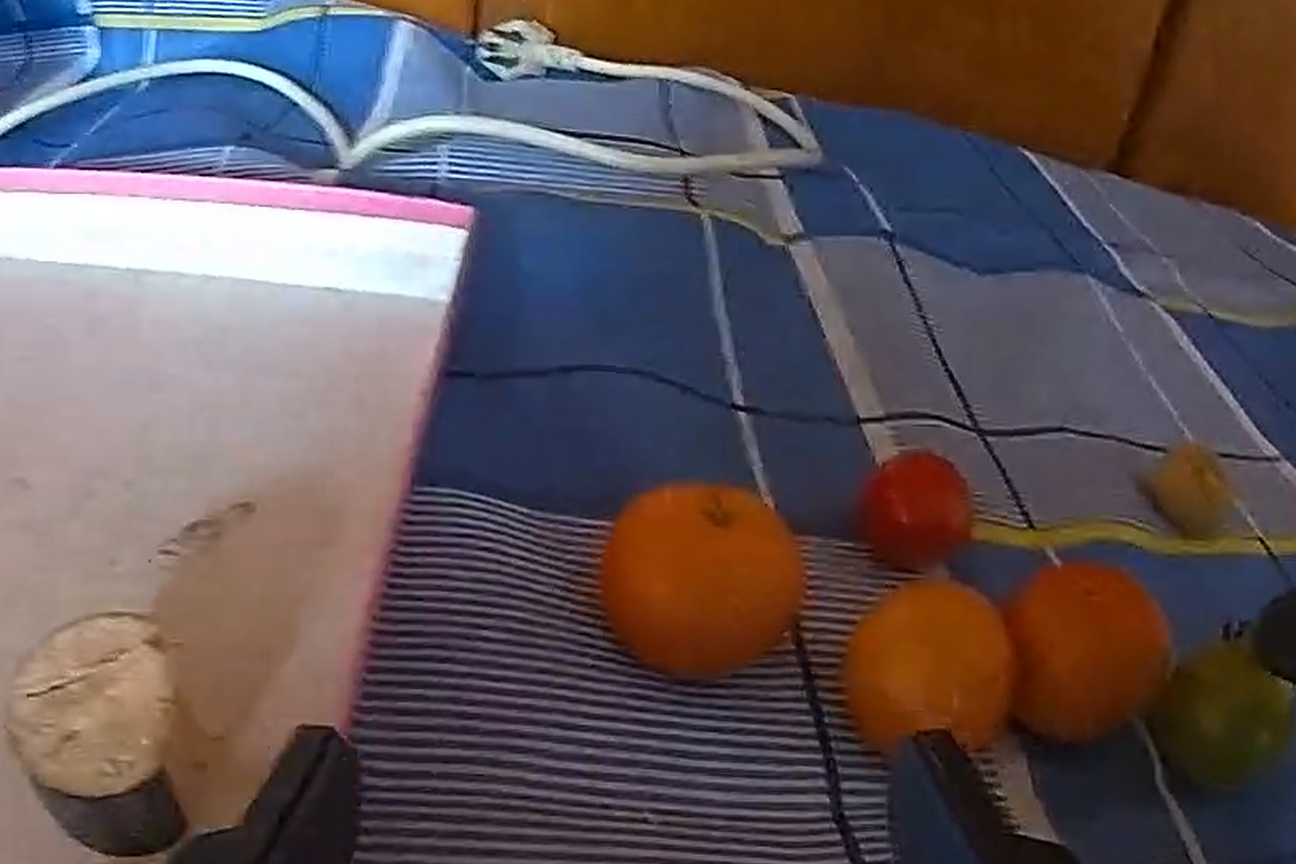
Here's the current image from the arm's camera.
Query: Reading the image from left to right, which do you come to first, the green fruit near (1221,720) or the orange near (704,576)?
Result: the orange
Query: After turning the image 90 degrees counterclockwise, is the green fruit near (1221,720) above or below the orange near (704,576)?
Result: above
